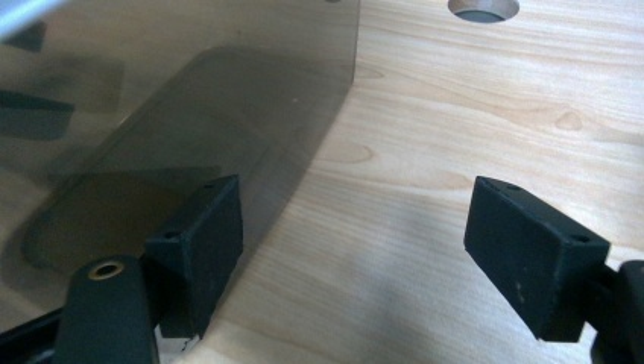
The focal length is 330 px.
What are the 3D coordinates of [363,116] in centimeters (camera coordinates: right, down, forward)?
(2.5, -3.8, 18.9)

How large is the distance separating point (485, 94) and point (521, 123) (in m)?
0.03

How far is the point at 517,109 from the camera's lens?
0.18m

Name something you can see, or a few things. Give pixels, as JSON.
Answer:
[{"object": "wall", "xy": [189, 114]}]

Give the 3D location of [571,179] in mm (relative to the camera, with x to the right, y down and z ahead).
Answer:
(117, -1, 152)

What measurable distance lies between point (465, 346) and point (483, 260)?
4.6 cm

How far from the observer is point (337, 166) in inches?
6.73

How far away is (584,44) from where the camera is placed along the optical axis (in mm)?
206

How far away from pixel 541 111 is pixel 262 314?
177 millimetres

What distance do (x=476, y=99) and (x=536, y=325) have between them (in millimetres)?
148

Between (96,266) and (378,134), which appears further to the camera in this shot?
(378,134)

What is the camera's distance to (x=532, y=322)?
0.238ft

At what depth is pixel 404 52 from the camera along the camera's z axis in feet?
0.72

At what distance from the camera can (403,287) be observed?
0.13 m

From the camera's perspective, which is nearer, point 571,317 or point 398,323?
point 571,317

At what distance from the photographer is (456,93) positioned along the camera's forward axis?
193mm

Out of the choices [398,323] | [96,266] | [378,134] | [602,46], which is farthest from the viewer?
[602,46]

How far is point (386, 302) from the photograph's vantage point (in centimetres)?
13.0
